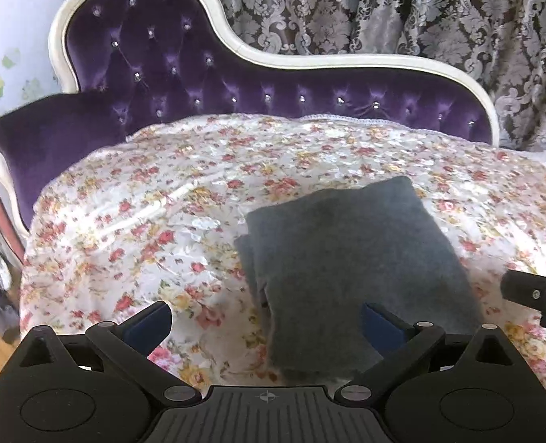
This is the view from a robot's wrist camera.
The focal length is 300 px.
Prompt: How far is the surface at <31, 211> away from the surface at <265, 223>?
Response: Estimated: 20.6 inches.

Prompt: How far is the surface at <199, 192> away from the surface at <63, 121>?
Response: Estimated: 17.4 inches.

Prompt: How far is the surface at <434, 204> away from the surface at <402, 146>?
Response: Estimated: 10.3 inches.

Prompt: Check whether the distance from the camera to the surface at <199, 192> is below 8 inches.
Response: Nope.

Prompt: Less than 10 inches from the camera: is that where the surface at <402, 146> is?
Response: Nope.

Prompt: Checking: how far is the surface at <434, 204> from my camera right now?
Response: The surface at <434, 204> sits about 14.6 inches away.

